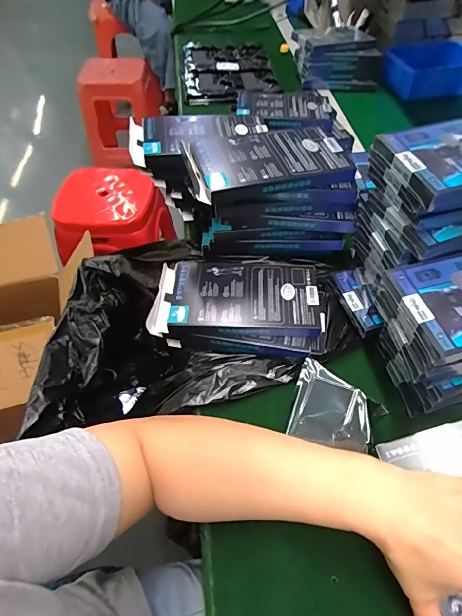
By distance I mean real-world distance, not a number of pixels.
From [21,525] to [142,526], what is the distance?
748mm

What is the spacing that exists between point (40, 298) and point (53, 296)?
0.113 feet

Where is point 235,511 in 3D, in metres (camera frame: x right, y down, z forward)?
(0.005, 0.164, 0.294)

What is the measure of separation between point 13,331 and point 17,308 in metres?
0.194

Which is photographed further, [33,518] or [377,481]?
[377,481]

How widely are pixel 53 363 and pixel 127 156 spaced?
1384 mm

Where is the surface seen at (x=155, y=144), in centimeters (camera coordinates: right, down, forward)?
(-9.3, -20.5, 50.4)

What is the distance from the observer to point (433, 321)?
29.9 cm

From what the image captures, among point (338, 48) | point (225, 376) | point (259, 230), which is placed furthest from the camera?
point (338, 48)

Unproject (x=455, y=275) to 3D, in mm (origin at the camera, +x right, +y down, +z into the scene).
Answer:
(201, -29, 327)

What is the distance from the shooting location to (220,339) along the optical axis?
41.9 cm

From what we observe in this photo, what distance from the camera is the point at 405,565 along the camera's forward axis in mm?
238

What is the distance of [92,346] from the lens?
76.9 centimetres

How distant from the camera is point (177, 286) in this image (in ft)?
1.458

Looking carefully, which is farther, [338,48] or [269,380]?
[338,48]

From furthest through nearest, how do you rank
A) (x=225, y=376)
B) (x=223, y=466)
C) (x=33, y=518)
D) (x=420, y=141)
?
(x=225, y=376) → (x=420, y=141) → (x=223, y=466) → (x=33, y=518)

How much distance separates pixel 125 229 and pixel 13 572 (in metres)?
0.958

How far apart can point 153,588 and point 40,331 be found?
62.6cm

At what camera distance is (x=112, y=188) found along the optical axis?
1.156 metres

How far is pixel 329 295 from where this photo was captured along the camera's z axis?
48.2 cm

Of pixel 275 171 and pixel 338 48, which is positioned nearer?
pixel 275 171

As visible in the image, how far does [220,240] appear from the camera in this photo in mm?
473

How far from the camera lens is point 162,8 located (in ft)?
5.921
